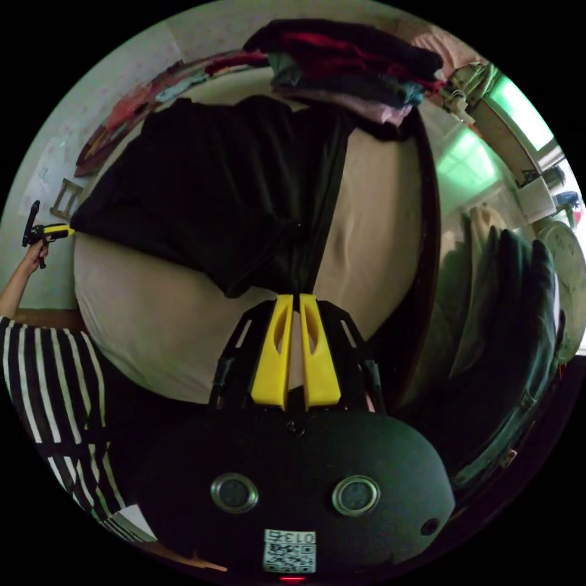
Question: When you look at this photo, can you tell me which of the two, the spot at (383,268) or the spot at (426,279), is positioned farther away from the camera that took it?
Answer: spot at (383,268)

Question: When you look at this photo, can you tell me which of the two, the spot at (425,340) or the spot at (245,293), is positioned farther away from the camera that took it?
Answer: spot at (245,293)

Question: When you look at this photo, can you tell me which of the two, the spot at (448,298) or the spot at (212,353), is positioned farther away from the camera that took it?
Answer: spot at (212,353)

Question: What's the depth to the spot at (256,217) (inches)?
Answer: 8.3

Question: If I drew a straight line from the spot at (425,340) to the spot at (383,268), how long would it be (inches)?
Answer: 4.2

